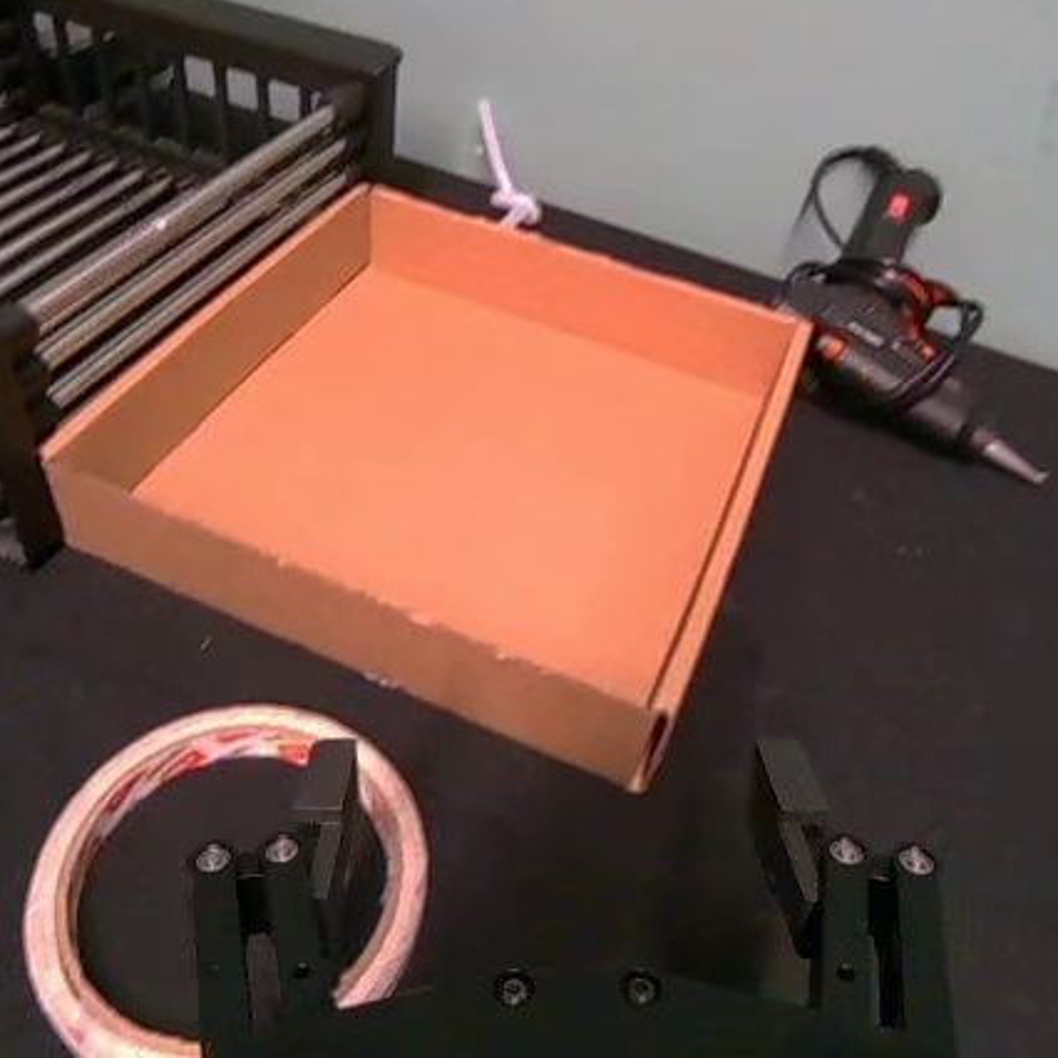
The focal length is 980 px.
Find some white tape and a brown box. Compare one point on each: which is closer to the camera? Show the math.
White tape: at (237, 733), depth ≈ 26.4 cm
Brown box: at (453, 450), depth ≈ 36.2 cm
Comparison: 26.4 < 36.2
Closer to the camera: white tape
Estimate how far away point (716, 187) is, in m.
0.48
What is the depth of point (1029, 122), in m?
0.40
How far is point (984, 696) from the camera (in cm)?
30.4
